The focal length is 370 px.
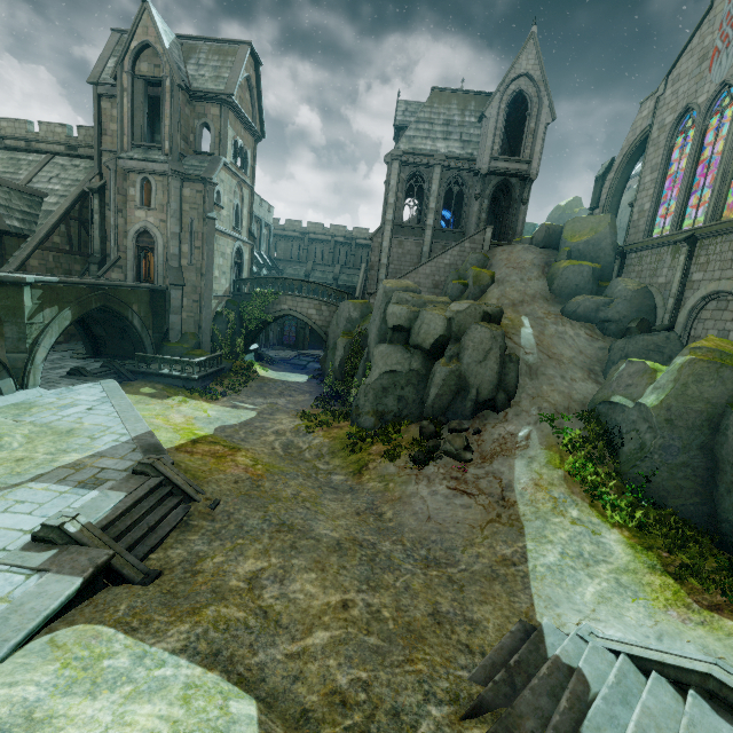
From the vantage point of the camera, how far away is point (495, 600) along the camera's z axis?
29.0ft

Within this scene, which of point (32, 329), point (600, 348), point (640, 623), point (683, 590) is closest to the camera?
point (640, 623)

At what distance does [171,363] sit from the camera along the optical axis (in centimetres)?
2195

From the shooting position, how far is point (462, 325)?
56.1ft

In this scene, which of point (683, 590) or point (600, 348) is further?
point (600, 348)

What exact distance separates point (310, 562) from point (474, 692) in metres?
4.31

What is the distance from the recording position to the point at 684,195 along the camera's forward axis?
1911 centimetres

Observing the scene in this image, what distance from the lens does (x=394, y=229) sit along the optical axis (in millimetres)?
30531

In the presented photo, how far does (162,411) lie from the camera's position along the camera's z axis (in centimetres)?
1847

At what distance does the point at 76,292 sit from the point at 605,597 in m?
23.4

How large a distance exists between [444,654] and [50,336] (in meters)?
19.4

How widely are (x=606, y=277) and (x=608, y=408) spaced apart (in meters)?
12.4

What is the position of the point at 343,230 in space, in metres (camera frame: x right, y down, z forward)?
(-3.09, -17.86, 48.22)

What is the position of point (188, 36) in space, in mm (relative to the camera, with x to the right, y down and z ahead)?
(-12551, -23286, 25828)

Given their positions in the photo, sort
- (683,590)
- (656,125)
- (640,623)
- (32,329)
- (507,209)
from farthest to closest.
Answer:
(507,209) > (656,125) > (32,329) > (683,590) > (640,623)

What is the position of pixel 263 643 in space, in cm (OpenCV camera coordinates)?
(-194, 524, 694)

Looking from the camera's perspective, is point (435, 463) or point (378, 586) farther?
point (435, 463)

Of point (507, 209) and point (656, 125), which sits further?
point (507, 209)

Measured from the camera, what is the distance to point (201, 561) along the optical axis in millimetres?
8664

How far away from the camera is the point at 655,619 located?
8344mm

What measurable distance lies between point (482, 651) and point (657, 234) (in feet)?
86.8

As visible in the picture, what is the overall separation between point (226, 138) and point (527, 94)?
22.2m

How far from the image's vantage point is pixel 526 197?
28.9 m
